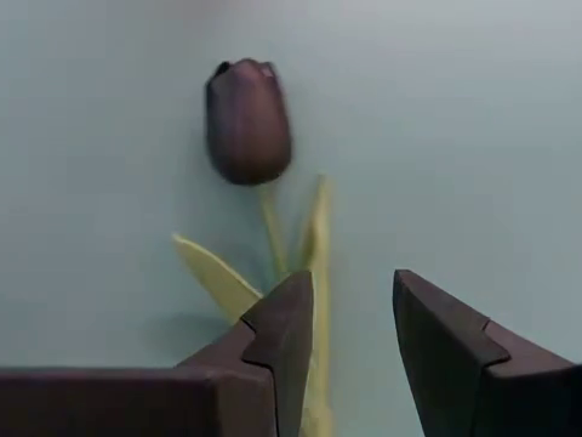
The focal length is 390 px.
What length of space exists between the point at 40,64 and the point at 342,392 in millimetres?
172

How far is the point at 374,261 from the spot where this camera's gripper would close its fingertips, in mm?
61

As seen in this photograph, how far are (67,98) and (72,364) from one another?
0.097 metres

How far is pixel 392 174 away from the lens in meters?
0.171

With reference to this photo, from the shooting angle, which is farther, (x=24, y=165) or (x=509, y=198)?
(x=509, y=198)

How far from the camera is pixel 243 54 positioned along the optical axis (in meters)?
0.166

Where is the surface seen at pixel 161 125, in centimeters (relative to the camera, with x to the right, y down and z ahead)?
(-5.0, -3.6, 15.7)

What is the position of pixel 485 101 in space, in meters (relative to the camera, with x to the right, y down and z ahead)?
(0.093, -0.056, 0.181)

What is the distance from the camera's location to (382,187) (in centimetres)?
17.0

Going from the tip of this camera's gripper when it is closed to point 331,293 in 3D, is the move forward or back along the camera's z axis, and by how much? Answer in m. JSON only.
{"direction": "forward", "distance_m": 0.054}

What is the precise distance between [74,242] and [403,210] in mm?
130

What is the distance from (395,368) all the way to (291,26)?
6.04 inches

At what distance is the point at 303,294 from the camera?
0.284 feet

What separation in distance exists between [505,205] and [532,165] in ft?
0.085

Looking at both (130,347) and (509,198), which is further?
(509,198)

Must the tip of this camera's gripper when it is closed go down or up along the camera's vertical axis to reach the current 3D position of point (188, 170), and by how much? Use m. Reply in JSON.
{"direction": "up", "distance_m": 0.039}

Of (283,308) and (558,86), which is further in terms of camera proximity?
(558,86)

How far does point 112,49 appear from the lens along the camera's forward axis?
15.7 cm

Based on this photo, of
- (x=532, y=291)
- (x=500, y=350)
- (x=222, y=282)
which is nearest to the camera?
(x=500, y=350)

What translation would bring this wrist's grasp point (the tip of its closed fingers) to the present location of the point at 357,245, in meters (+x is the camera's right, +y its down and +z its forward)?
(0.010, -0.008, 0.057)

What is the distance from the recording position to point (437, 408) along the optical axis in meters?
0.075

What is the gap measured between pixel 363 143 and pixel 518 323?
11.0 centimetres

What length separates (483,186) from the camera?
177mm

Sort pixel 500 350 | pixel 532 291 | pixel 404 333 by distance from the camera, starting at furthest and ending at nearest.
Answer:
pixel 532 291 → pixel 404 333 → pixel 500 350

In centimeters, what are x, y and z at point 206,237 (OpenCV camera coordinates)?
(-3.2, 0.7, 15.4)

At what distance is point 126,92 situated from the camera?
15.6cm

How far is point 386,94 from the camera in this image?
6.84 inches
